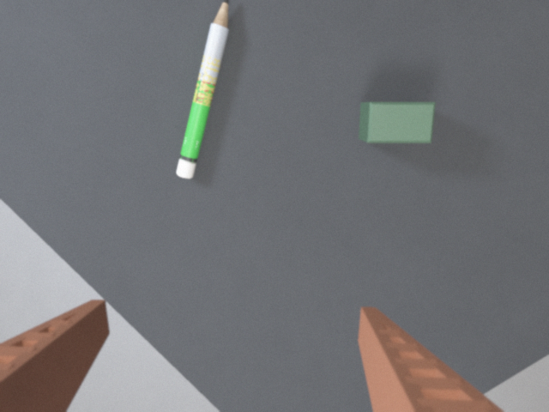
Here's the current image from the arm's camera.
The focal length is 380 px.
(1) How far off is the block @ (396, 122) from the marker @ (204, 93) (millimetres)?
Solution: Around 119 millimetres, point to point.
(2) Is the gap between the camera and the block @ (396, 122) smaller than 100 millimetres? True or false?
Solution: false
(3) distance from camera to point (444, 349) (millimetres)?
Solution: Estimated at 294 millimetres.
